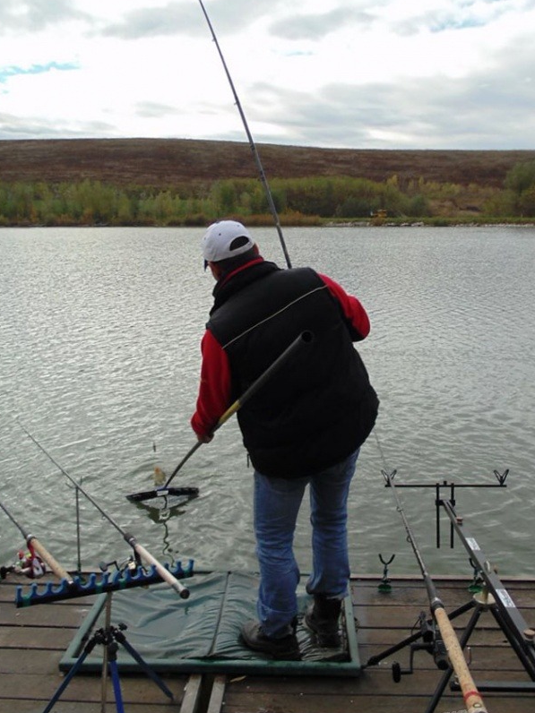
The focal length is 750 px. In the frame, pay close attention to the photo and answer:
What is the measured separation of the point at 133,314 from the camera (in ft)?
56.9

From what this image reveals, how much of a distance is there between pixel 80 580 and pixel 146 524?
4262mm

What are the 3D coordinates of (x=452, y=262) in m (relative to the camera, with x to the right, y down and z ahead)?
(7.20, -3.66, 29.17)

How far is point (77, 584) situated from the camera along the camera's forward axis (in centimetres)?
295

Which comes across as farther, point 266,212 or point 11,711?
point 266,212

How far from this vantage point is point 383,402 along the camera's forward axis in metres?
10.5

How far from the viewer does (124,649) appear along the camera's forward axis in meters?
3.63

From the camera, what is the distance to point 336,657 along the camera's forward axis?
11.6 ft

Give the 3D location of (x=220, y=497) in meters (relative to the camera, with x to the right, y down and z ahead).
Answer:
(-0.48, 1.45, 7.80)

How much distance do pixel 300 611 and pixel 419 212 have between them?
6115cm

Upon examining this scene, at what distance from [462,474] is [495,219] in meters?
54.2

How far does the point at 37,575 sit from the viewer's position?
4.58m

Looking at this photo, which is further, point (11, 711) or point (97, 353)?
point (97, 353)

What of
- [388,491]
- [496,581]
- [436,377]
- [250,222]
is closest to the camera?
[496,581]

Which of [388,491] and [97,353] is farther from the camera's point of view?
[97,353]

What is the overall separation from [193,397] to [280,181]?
57.3 metres

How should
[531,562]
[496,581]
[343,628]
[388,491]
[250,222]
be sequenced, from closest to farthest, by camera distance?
[496,581], [343,628], [531,562], [388,491], [250,222]

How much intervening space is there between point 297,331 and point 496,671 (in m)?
1.90

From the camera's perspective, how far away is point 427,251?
112 ft

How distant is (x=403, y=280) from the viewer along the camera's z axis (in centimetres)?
2333

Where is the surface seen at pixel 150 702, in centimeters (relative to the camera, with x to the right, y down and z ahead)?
(-52, 153, 338)

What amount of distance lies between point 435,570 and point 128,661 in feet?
11.3

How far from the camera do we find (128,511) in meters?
7.52
